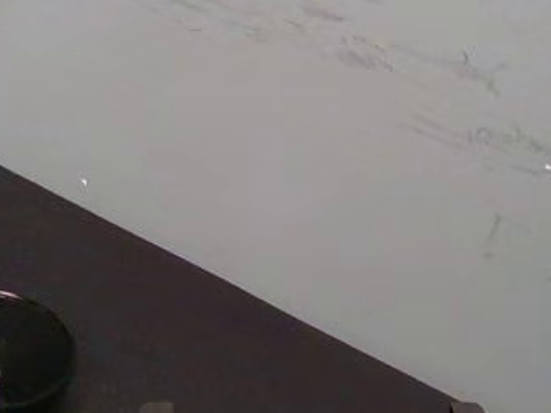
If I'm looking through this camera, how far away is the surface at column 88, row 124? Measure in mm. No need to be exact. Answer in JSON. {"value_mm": 451}
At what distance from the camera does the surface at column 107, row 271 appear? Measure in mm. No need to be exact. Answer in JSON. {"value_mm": 409}
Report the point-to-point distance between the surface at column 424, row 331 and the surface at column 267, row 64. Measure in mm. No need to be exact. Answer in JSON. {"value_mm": 191}
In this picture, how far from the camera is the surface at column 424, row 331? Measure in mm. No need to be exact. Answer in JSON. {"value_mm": 423}
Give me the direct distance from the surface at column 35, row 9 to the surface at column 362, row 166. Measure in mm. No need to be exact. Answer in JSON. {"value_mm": 232}
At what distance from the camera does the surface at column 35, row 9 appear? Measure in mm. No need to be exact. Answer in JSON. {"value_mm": 438}
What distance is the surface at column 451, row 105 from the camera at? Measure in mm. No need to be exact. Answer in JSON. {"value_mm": 375}
